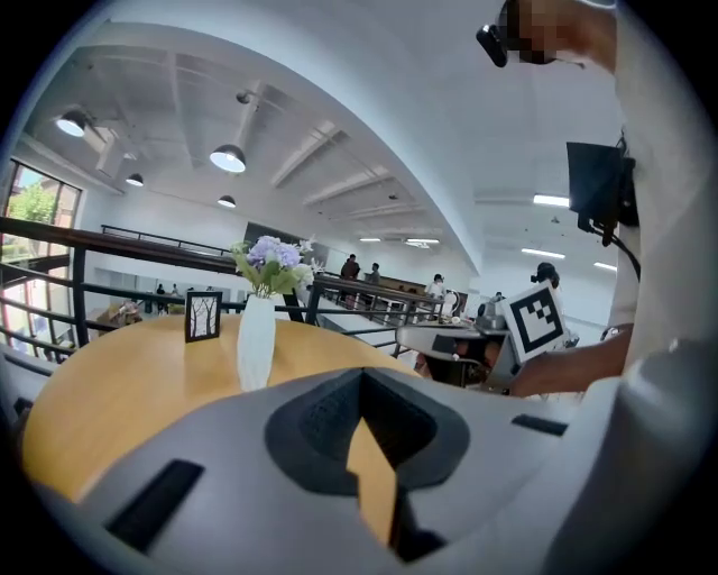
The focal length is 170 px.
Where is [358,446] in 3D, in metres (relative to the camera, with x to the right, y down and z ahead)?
(-0.003, 0.298, 0.251)

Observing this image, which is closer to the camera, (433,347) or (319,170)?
(433,347)

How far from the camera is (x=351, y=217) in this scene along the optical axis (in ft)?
17.307

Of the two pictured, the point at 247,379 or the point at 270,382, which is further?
the point at 270,382

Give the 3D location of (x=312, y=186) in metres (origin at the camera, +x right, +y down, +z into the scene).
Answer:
(-1.393, -2.981, 4.417)

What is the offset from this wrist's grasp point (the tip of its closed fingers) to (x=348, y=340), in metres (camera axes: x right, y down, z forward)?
(-0.058, 0.168, 0.588)

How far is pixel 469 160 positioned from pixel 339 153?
2.392 metres

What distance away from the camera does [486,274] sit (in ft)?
14.657

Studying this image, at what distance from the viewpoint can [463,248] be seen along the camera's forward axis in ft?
8.706

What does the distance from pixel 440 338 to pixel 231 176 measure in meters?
6.167

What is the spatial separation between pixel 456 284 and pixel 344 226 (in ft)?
14.538

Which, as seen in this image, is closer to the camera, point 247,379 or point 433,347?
point 433,347

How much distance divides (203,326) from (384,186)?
403.2 cm

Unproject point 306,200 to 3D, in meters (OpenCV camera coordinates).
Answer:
(-1.796, -2.983, 5.191)

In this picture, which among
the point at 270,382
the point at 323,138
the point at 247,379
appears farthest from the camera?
the point at 323,138

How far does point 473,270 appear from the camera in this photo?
3.873 m

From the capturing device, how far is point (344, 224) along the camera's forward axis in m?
6.197

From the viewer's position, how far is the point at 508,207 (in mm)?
2557

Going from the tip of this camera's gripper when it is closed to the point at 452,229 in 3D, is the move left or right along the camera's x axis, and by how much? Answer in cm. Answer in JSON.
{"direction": "right", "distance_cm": 126.4}

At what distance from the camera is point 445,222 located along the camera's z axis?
6.429ft

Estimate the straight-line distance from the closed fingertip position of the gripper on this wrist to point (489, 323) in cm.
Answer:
14.6

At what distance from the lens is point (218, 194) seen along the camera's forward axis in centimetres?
363.3

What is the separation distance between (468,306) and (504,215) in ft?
9.351

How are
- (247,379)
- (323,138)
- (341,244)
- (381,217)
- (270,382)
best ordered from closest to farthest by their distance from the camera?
(247,379) < (270,382) < (323,138) < (381,217) < (341,244)

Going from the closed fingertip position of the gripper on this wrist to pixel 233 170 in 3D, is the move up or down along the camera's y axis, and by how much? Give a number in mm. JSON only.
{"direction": "up", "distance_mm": 1545}

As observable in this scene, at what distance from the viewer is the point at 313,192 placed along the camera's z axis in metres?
4.725

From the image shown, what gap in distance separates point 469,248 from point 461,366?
353.9 centimetres
